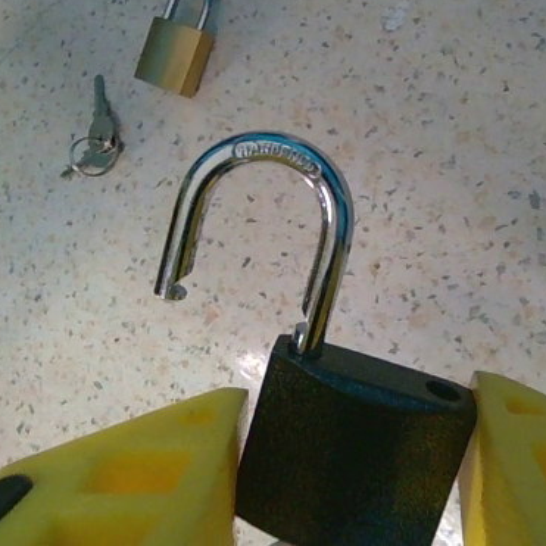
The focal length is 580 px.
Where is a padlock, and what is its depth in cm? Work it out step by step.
Location: (174, 53)
Edges: (152, 24), (212, 44)
Apparent size = √((212 − 152)² + (44 − 24)²) = 63 px
True size ≈ 2.4 cm
Distance = focal length × true size / apparent size = 580 × 2.4 / 63 = 22.1 cm
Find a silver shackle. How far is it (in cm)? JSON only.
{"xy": [249, 147], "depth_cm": 8.3}
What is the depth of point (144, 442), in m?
0.072
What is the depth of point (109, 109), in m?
0.229
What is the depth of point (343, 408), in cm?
8.2
